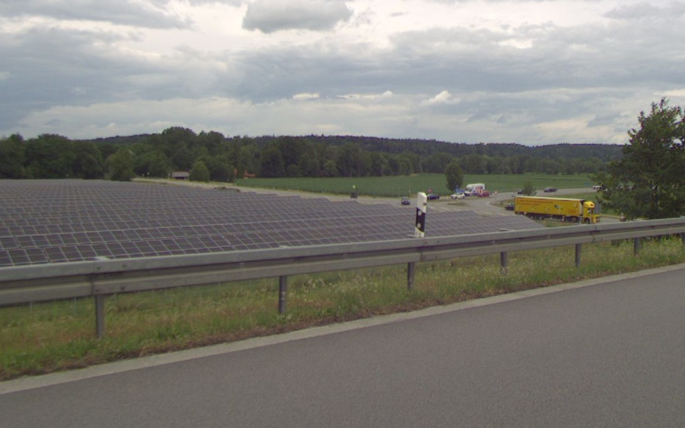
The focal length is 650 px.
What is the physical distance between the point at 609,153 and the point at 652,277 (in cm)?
1922

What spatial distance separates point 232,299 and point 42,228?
31.5 meters

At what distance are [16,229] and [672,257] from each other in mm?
68843

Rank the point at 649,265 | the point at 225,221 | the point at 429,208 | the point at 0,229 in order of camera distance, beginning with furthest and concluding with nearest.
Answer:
the point at 225,221, the point at 0,229, the point at 649,265, the point at 429,208

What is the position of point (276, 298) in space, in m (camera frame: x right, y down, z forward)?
(-4.76, 5.97, 49.21)

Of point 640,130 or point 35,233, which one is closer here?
point 640,130

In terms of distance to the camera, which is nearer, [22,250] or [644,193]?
[644,193]

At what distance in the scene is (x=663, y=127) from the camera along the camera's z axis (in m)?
25.7

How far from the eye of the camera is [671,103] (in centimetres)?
2747

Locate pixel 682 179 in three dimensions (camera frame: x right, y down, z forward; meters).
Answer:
(13.93, -1.33, 25.68)

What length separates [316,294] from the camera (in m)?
50.9

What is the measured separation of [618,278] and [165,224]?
71.7 m

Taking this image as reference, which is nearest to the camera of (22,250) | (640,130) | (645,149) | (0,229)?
(645,149)

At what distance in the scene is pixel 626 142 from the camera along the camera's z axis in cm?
2720

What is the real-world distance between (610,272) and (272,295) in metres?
42.4

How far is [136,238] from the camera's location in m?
64.8

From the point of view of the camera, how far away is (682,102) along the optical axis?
2536 cm

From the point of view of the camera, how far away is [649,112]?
26748 mm

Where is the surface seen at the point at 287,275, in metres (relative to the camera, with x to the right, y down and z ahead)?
(-0.62, 0.68, 7.61)

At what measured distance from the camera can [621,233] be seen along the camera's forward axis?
11.1 m

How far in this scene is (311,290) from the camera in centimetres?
5263

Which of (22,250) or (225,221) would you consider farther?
(225,221)

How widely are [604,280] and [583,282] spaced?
0.35 metres
